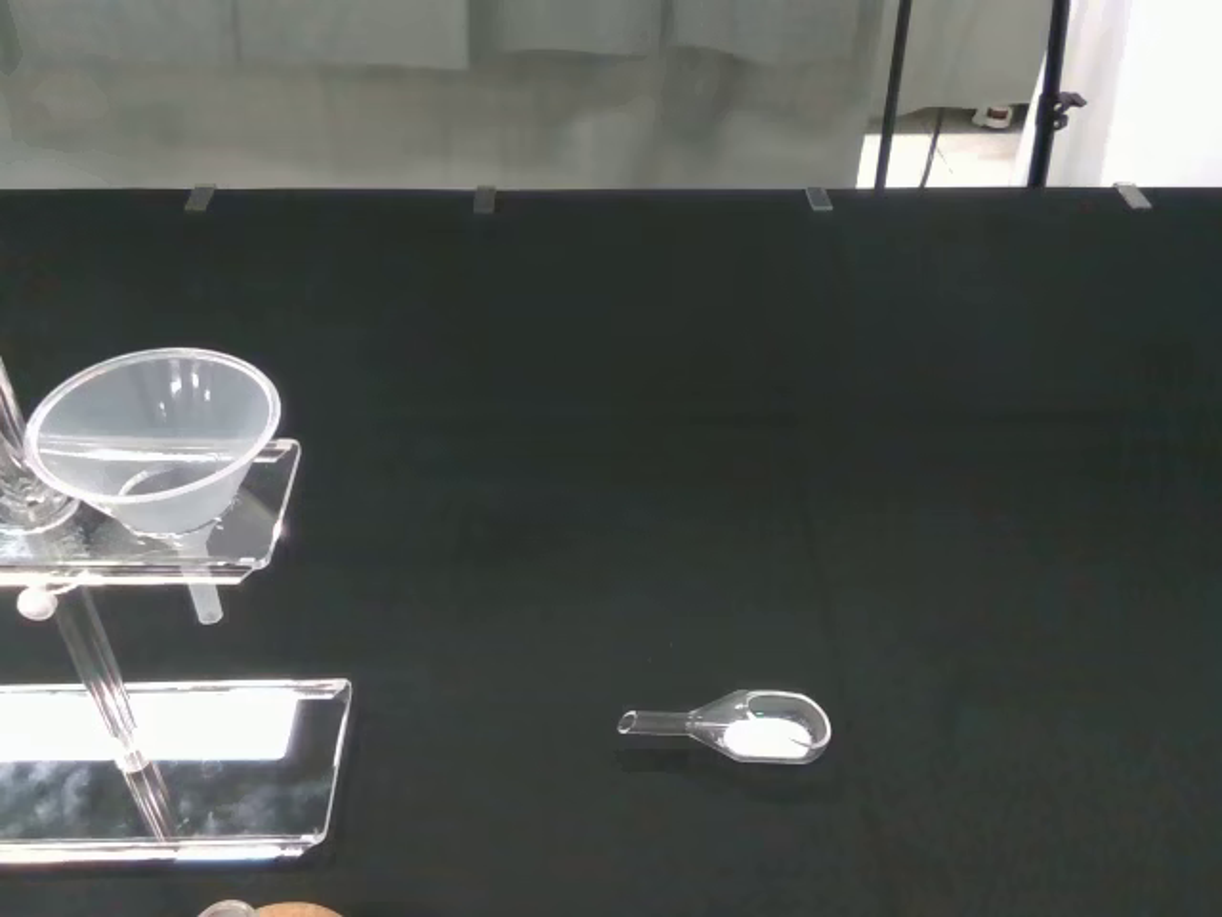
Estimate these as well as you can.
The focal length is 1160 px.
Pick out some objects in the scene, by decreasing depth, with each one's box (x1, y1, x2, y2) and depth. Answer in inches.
1. clear plastic scoop: [619, 690, 831, 764]; 23.4 in
2. clear acrylic stand: [0, 361, 351, 864]; 22.6 in
3. clear plastic funnel: [25, 348, 281, 537]; 18.8 in

